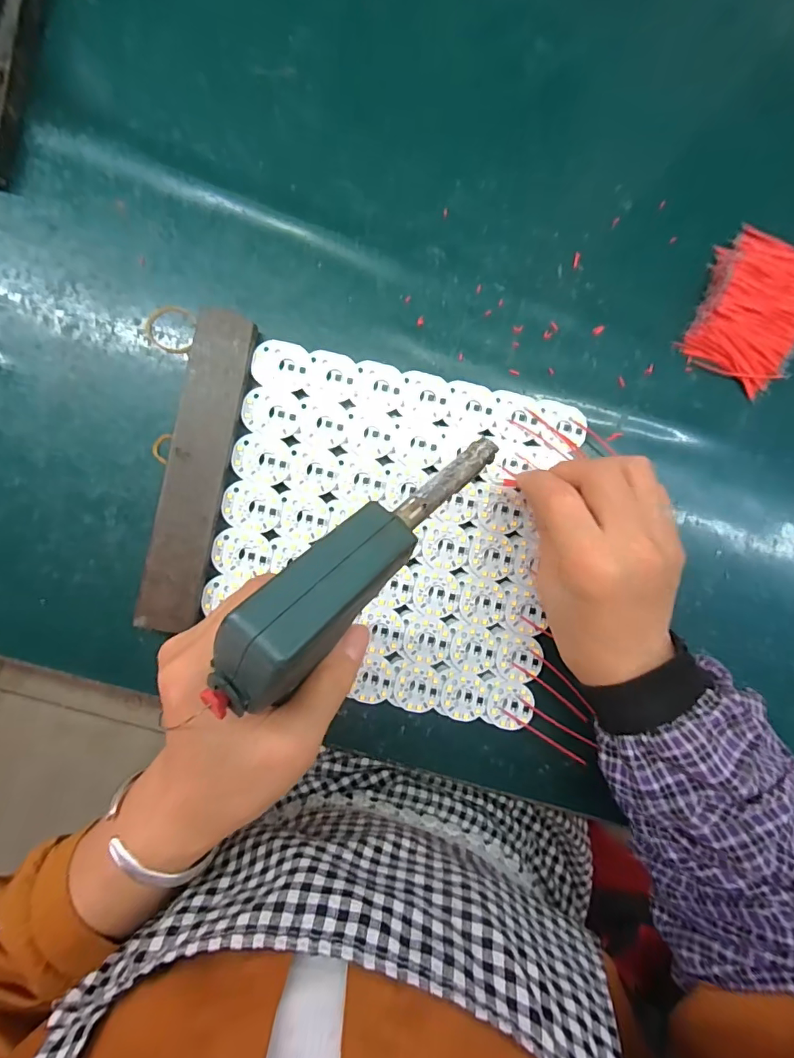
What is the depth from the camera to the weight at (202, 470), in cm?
30.8
